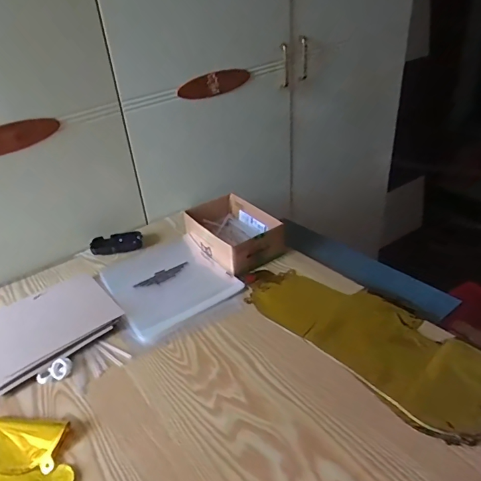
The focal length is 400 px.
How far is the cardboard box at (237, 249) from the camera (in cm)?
83.2
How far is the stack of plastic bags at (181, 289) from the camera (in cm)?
75.1
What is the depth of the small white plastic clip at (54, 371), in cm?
58.8
